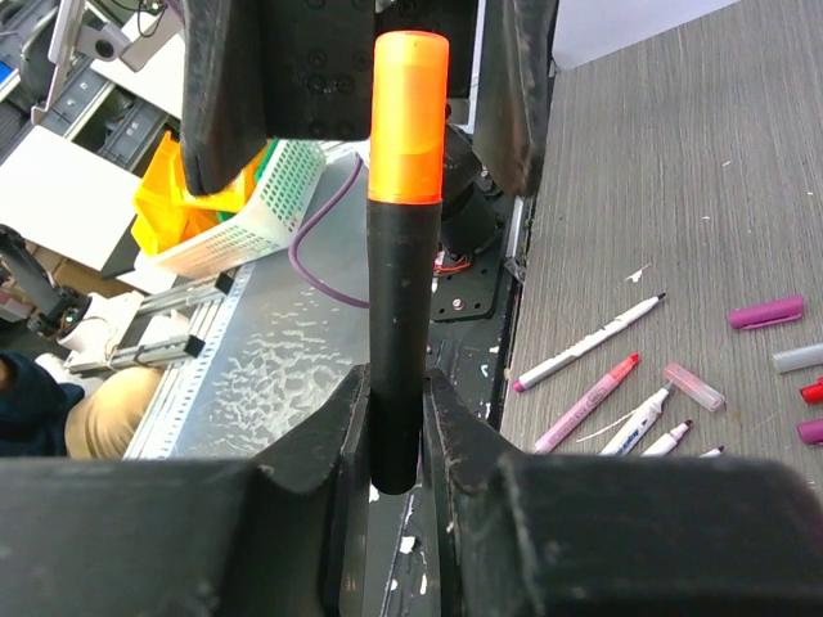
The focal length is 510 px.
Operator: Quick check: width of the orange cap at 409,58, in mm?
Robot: ~15 millimeters.
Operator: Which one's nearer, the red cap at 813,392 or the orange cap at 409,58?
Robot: The orange cap.
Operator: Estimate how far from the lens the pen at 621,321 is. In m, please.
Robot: ~0.39 meters.
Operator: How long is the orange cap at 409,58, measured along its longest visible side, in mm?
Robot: ~32 millimeters.
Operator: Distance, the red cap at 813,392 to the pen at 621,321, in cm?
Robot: ~13 centimeters.
